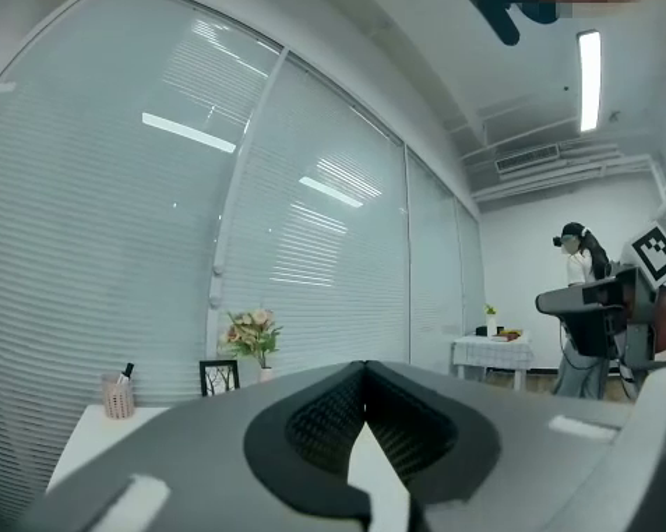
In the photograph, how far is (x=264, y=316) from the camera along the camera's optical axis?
0.575 m

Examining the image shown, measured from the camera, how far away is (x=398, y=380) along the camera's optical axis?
82 mm

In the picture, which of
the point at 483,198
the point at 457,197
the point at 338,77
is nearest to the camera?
the point at 338,77

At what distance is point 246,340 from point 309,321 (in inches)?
12.38

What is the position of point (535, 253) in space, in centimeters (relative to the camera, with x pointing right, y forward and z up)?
(294.9, 226.2, 16.4)

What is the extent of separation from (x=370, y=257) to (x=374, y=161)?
644mm

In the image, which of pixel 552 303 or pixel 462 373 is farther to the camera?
pixel 462 373

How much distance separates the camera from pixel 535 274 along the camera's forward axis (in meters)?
2.209

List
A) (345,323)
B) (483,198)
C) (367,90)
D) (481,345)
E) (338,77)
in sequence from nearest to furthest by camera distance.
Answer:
1. (345,323)
2. (338,77)
3. (367,90)
4. (481,345)
5. (483,198)

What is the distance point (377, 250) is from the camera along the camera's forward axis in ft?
3.730

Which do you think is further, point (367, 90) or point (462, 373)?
point (462, 373)

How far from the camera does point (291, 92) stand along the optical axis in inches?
34.28

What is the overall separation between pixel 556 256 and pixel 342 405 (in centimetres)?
371.9

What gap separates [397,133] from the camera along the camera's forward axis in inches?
56.60

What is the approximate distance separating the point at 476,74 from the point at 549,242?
8.278 ft

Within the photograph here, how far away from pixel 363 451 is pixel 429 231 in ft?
5.126

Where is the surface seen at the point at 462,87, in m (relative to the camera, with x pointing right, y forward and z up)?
(1.428, 1.669, 2.074)

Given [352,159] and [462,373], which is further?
[462,373]

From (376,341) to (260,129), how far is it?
1.131 meters

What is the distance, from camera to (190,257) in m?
0.593

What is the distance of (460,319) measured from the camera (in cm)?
183.7

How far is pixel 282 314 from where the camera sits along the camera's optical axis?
0.770 meters

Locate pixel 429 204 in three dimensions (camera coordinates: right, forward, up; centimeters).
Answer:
(83.1, 166.4, 54.0)
